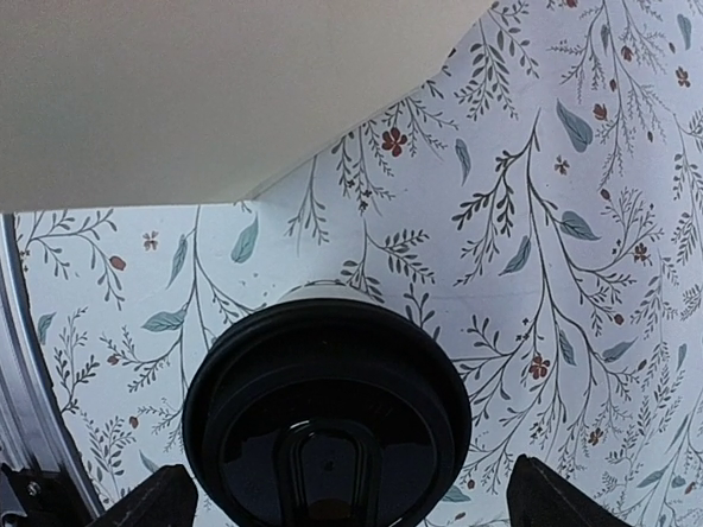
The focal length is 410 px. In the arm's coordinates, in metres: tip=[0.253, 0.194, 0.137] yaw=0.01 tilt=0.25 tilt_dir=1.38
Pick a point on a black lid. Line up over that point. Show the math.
Black lid: pixel (327, 418)
Where the gripper would land: (347, 475)
Error right in the picture ≈ -0.005 m
Error up in the picture ≈ 0.019 m
Picture right, in the arm's axes = (cos(yaw), sin(yaw)) = (cos(0.01), sin(0.01)) = (1.000, 0.010)
Picture up, in the arm's axes = (-sin(yaw), cos(yaw)) = (-0.010, 1.000)
Move = error right × picture right + error up × picture up = -0.005 × (1.000, 0.010) + 0.019 × (-0.010, 1.000) = (-0.005, 0.019) m
New position = tip + move = (0.253, 0.194) + (-0.005, 0.019) = (0.248, 0.213) m
Distance to move = √((-0.005)² + 0.019²) = 0.01965 m
Already lined up (within 0.02 m)? 0.01965 < 0.02, so yes
